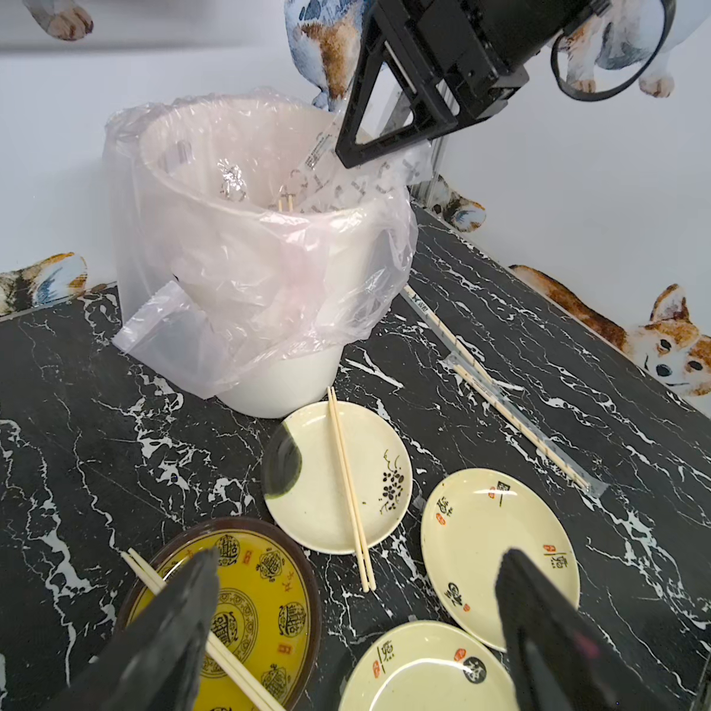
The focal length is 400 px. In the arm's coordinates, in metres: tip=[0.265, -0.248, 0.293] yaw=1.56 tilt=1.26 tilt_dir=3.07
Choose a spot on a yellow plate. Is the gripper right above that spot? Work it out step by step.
Yellow plate: pixel (274, 591)
Going straight down, the gripper lands at: (293, 708)
Offset right in the picture ≈ -0.025 m
Offset up in the picture ≈ 0.068 m
Picture right, in the arm's axes = (cos(yaw), sin(yaw)) = (cos(1.56), sin(1.56)) = (0.011, 1.000)
Picture up, in the arm's axes = (-sin(yaw), cos(yaw)) = (-1.000, 0.011)
Move = offset right * picture right + offset up * picture up = -0.025 * (0.011, 1.000) + 0.068 * (-1.000, 0.011) = (-0.068, -0.024) m
Target = tip + move = (0.265, -0.248) + (-0.068, -0.024) = (0.197, -0.272) m
Distance to move = sqrt((-0.068)^2 + (-0.024)^2) = 0.072 m
Lined up (within 0.02 m)? 0.072 >= 0.02, so no
